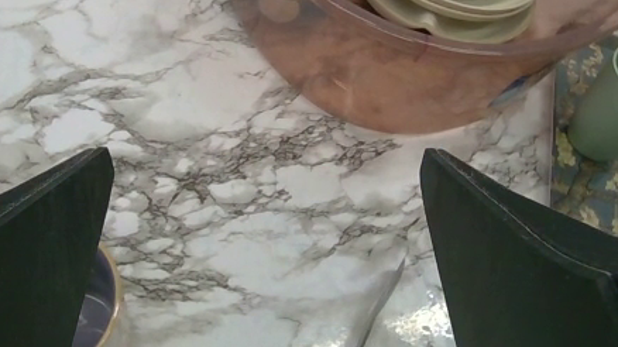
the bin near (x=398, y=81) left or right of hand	right
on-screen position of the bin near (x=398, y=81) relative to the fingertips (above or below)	above
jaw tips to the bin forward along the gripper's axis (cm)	21.0
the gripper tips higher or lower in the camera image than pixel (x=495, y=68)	lower
